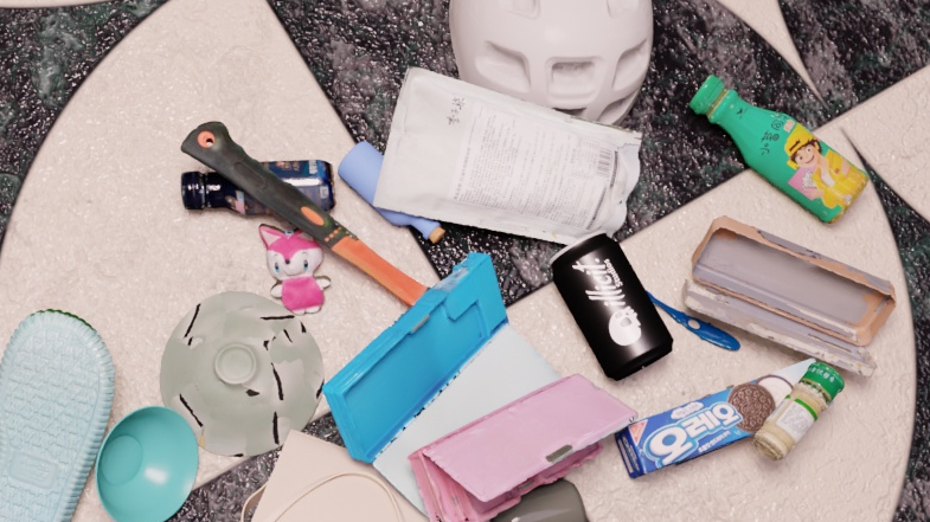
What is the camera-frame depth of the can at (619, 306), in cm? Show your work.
Opposite edges: (575, 243), (645, 367)
Actual size across the line of sight: about 15.1 cm
Size in the image = sqrt((645 - 575)^2 + (367 - 243)^2) = 142 px
Focal length: about 1090 px
Depth = focal length * actual size / size in the image = 1090 * 15.1 / 142 = 115.9 cm
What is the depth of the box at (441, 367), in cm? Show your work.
Opposite edges: (350, 456), (506, 312)
Actual size across the line of sight: about 21.3 cm
Size in the image = sqrt((506 - 350)^2 + (456 - 312)^2) = 212 px
Depth = focal length * actual size / size in the image = 1090 * 21.3 / 212 = 109.5 cm
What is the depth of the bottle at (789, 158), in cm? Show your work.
Opposite edges: (698, 89), (853, 202)
Actual size across the line of sight: about 21.4 cm
Size in the image = sqrt((853 - 698)^2 + (202 - 89)^2) = 192 px
Depth = focal length * actual size / size in the image = 1090 * 21.4 / 192 = 121.5 cm
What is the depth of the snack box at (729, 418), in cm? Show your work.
Opposite edges: (621, 457), (840, 375)
Actual size across the line of sight: about 24.7 cm
Size in the image = sqrt((840 - 621)^2 + (457 - 375)^2) = 234 px
Depth = focal length * actual size / size in the image = 1090 * 24.7 / 234 = 115.1 cm
